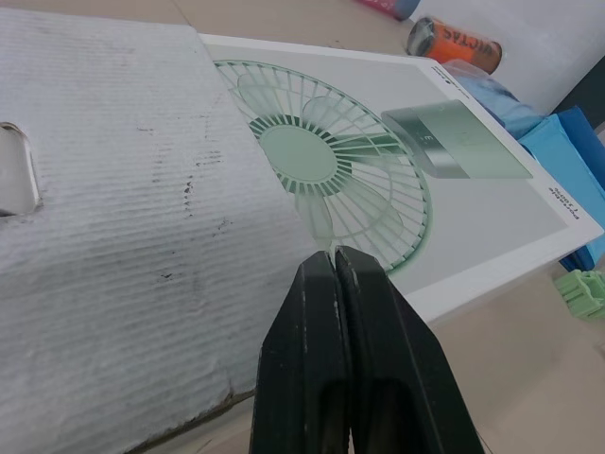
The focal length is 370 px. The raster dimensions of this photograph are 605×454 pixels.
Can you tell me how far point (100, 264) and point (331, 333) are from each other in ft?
0.185

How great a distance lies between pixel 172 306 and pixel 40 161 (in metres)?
0.054

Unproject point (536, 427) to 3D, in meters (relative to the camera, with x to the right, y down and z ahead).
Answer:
(0.131, 0.114, 0.208)

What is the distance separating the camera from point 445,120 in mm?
195

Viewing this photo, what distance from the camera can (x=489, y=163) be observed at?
18.2 cm

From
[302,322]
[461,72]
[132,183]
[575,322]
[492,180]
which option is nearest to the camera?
[302,322]

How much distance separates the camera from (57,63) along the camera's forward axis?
11.7 cm

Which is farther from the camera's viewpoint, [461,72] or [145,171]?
[461,72]

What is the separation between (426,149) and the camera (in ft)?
0.561

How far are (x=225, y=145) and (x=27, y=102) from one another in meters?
0.056

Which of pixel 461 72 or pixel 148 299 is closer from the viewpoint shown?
pixel 148 299

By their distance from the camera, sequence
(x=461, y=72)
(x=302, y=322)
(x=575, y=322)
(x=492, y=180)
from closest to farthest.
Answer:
(x=302, y=322), (x=492, y=180), (x=575, y=322), (x=461, y=72)

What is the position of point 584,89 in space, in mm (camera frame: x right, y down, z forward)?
(405, -197, 535)

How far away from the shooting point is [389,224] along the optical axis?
13.3 cm

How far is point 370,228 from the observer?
129mm

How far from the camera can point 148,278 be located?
87 mm

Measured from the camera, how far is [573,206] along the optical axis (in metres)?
0.179

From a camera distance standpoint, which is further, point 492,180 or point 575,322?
point 575,322

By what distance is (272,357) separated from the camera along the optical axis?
67 mm

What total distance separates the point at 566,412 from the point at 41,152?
0.292 meters

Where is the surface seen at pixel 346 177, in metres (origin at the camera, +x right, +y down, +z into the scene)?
(0.016, -0.018, 0.140)

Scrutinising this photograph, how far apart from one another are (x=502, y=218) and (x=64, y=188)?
0.158 metres

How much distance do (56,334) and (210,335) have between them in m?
0.031
